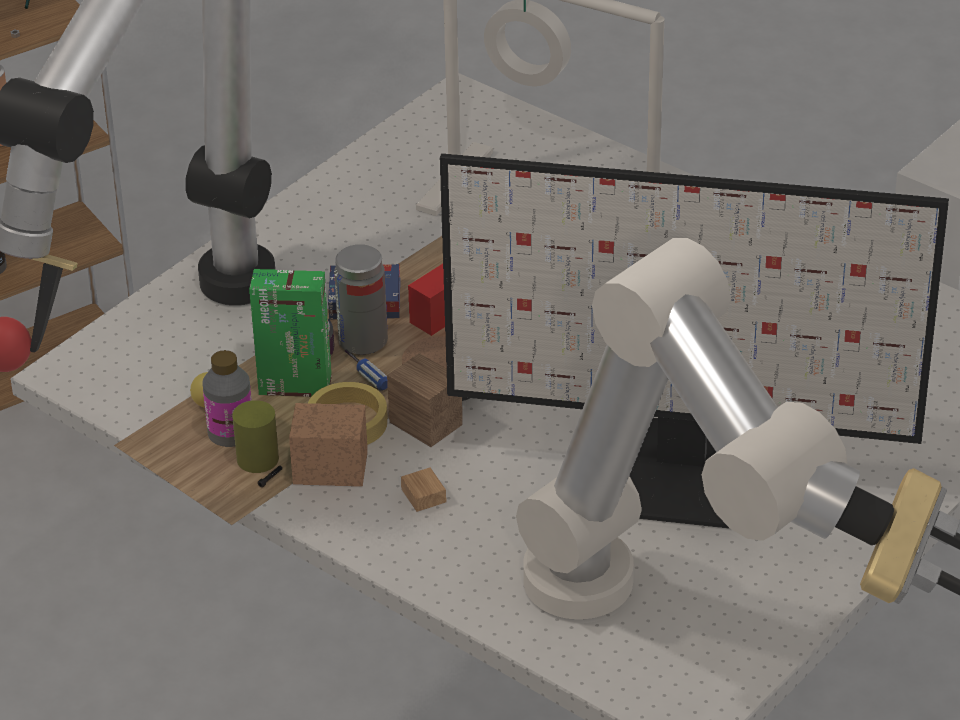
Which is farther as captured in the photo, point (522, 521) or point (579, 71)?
point (579, 71)

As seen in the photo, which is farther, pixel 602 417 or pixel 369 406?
pixel 369 406

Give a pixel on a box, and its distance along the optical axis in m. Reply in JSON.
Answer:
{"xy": [328, 444], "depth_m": 3.118}

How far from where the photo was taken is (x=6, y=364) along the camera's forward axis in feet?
9.67

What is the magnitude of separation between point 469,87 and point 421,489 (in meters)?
0.85

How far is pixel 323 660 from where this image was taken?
4.11m

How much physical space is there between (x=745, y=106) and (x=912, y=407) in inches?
88.79

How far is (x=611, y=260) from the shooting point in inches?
117.39

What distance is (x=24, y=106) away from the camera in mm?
2850

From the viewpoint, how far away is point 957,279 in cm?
442.6

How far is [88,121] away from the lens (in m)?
2.89

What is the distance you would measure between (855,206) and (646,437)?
17.88 inches

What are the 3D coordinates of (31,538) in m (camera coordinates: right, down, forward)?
(-0.708, 0.282, 4.325)

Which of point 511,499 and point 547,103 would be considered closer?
point 511,499

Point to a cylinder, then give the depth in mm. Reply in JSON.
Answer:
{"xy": [255, 436], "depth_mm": 3143}

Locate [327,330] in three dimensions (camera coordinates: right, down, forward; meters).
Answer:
(-0.181, -0.035, 3.254)

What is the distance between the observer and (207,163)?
3.33m

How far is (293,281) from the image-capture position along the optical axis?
3194mm

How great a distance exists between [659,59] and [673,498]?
56.5cm
